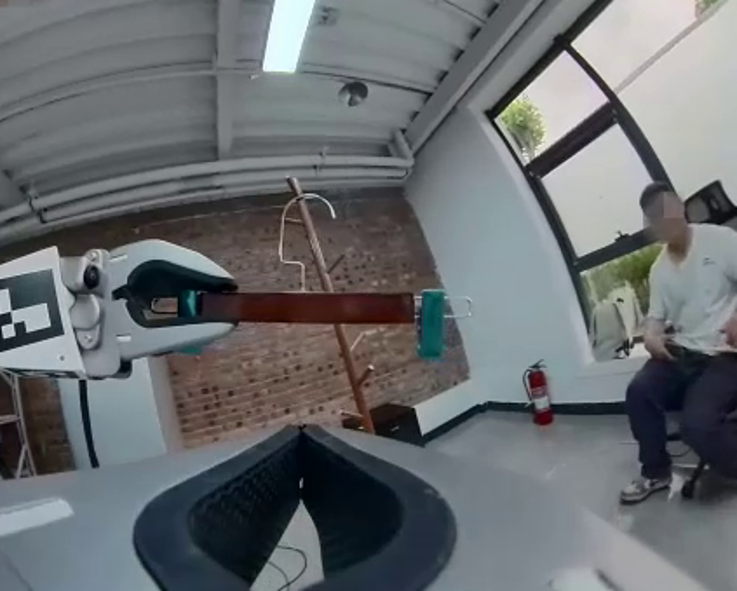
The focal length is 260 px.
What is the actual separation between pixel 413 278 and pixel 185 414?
2266 mm

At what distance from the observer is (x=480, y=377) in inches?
100.19

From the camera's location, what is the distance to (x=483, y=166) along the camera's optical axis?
82.11 inches

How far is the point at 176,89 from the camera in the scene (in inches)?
44.83

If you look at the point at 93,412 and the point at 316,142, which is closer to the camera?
the point at 93,412

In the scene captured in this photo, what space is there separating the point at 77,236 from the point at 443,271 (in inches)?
133.05

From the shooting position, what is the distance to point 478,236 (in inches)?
90.87

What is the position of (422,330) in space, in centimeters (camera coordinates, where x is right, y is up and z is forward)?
(4.5, -2.9, 22.3)

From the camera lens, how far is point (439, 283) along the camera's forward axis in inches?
107.75

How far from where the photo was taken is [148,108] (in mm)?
1136

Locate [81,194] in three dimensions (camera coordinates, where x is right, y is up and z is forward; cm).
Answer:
(-190.8, 72.5, 104.7)

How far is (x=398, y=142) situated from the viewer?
8.058 ft

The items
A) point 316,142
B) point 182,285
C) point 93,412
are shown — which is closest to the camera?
point 182,285

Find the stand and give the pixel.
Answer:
(337,328)

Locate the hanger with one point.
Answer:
[305,309]

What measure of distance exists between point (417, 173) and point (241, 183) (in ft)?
5.87

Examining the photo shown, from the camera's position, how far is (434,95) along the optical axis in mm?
2047

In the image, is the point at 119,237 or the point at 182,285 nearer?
the point at 182,285

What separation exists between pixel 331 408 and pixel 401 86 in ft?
8.76
